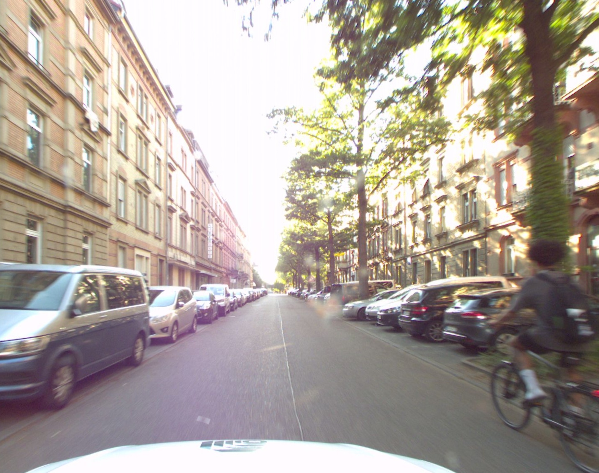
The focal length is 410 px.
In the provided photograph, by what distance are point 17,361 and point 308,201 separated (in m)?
31.0

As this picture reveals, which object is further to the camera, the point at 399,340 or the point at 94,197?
the point at 94,197

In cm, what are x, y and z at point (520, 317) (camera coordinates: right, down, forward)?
(226, 87, 469)

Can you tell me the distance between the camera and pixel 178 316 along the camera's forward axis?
37.5 ft

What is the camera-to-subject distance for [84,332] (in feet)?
17.5

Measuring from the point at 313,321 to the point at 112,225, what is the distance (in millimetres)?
10670

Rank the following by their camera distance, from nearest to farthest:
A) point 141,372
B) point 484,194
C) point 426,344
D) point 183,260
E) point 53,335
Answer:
point 53,335 → point 141,372 → point 426,344 → point 484,194 → point 183,260

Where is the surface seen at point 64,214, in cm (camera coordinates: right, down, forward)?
(-920, -88, 1477)

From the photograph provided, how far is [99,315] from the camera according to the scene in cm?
583

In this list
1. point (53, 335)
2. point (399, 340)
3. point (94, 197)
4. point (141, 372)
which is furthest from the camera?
point (94, 197)

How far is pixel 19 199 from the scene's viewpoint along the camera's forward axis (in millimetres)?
12022

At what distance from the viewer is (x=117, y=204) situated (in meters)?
20.4

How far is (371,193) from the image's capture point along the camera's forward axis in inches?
881

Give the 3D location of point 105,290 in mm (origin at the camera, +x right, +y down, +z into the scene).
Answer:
(-3262, 885, 6338)

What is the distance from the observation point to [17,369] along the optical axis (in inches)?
160

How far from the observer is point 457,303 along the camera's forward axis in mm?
10141

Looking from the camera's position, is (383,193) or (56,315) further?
(383,193)

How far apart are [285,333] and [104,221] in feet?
33.8

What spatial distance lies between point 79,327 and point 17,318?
106 cm

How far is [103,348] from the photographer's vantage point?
584 centimetres

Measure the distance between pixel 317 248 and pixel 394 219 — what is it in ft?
30.5

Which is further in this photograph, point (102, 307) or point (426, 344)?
point (426, 344)

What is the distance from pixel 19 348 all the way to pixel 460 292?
9.32m
